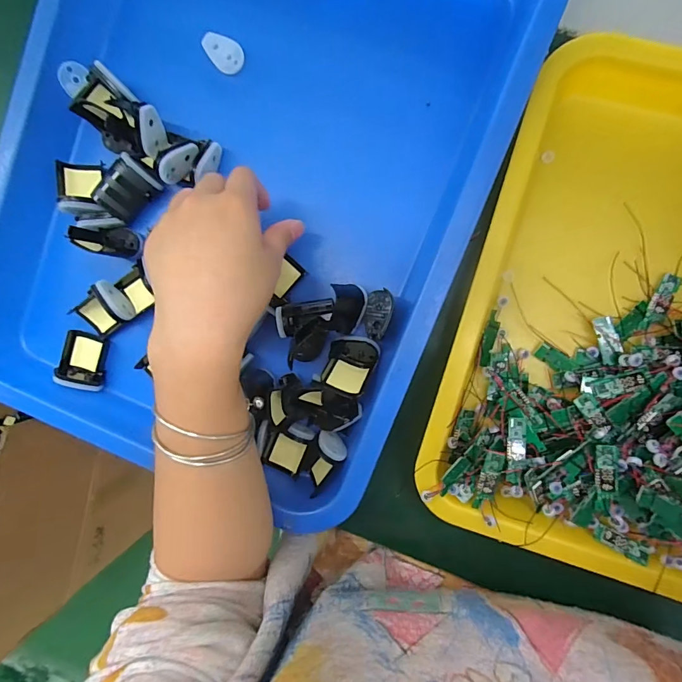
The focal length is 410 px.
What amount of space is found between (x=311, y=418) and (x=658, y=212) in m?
0.284

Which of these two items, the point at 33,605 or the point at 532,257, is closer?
the point at 532,257

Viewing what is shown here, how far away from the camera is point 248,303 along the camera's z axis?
216 mm

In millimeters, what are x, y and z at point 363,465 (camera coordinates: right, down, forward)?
(16, 87, 281)

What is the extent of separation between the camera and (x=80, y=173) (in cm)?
31.7

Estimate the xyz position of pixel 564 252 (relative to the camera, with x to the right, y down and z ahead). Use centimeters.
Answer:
(15.8, -6.3, 28.8)

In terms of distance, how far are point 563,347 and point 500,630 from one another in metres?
0.183

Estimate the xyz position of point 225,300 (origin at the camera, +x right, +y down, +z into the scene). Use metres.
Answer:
(-0.058, -0.020, 0.203)

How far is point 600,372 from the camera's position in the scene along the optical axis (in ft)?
0.929

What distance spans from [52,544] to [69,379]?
51.5 cm

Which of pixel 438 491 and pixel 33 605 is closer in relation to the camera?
pixel 438 491

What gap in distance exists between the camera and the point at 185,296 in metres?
0.202

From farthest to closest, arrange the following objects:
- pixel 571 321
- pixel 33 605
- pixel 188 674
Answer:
pixel 33 605, pixel 571 321, pixel 188 674

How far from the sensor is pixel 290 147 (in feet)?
1.064

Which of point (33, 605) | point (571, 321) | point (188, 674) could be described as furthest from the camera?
point (33, 605)

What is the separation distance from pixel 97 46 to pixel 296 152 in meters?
0.166

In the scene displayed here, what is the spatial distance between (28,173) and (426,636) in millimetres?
414

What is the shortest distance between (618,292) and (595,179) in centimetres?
8.0

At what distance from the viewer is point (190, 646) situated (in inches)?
8.10

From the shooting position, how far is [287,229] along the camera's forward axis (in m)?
0.268

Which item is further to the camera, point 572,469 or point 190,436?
point 572,469

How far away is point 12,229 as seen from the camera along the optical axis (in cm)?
31.4

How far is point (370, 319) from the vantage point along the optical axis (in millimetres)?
301
